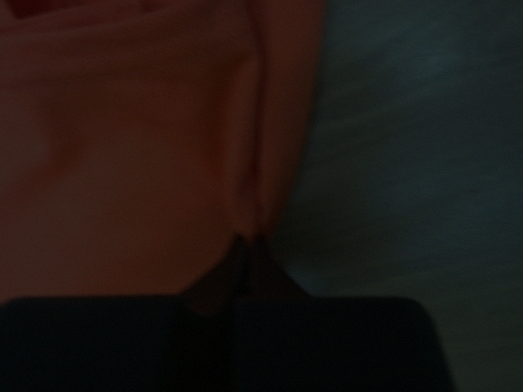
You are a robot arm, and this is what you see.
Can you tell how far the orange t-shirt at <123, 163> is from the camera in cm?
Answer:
about 14.9 centimetres
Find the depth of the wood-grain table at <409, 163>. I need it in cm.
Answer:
about 12.7 centimetres
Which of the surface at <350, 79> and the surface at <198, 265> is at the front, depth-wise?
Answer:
the surface at <350, 79>
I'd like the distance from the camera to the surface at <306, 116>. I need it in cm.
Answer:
about 12.8 centimetres
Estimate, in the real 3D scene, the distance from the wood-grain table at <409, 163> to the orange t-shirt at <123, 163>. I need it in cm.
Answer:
about 12.5 centimetres
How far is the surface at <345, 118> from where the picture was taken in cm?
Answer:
about 12.8 centimetres
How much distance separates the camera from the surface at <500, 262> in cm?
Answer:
about 12.9 centimetres
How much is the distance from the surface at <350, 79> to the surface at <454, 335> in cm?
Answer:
about 12.1 centimetres
